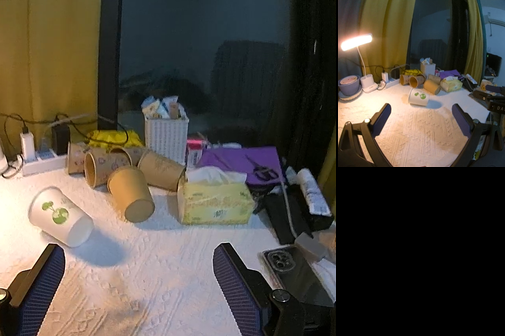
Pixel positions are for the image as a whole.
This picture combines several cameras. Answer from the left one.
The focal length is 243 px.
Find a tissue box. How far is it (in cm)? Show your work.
Position in the image: (215, 199)
Edge pixels: (215, 224), (216, 183)
Apparent size = √((216 − 215)² + (224 − 183)²) = 41 px
Actual size ≈ 6.6 cm
Distance from the camera = focal length × actual size ÷ apparent size = 243 × 6.6 ÷ 41 = 39.1 cm
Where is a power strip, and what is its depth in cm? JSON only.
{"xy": [39, 160], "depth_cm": 54.2}
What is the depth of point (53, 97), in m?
0.54
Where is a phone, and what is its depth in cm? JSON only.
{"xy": [288, 264], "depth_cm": 28.8}
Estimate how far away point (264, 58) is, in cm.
80.0
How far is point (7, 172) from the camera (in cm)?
52.7
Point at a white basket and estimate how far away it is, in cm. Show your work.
Position in the image: (166, 134)
Edge pixels: (145, 140), (186, 141)
Apparent size = √((186 − 145)² + (141 − 140)²) = 41 px
Actual size ≈ 9.7 cm
Distance from the camera = focal length × actual size ÷ apparent size = 243 × 9.7 ÷ 41 = 57.5 cm
